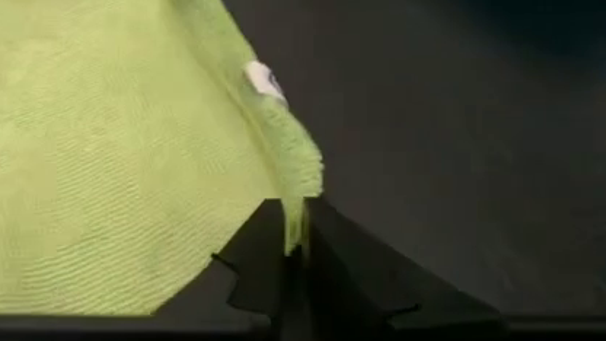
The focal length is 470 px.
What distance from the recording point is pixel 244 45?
0.195 m

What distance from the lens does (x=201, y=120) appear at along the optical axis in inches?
6.81

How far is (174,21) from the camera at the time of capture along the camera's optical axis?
197 mm

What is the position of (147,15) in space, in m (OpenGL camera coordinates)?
(-0.069, 0.069, -0.198)

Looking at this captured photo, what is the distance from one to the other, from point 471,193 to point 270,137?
0.068 m

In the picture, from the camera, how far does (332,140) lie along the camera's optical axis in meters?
0.172

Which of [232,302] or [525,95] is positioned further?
[525,95]

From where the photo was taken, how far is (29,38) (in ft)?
0.652

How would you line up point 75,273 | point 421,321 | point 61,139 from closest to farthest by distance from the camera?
point 421,321
point 75,273
point 61,139

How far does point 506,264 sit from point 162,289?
0.333 feet

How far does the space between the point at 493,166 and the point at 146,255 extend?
0.381 ft

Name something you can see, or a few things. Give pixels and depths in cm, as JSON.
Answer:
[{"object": "white tag", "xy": [265, 80], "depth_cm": 18.0}]

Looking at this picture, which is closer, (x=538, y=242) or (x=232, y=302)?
(x=232, y=302)

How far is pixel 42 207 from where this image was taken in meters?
0.156

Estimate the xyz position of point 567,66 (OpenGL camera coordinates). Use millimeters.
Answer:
(96, 39, -182)

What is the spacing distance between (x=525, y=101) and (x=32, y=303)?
0.583 feet

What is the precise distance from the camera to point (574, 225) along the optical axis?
15.1 cm

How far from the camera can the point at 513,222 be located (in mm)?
152
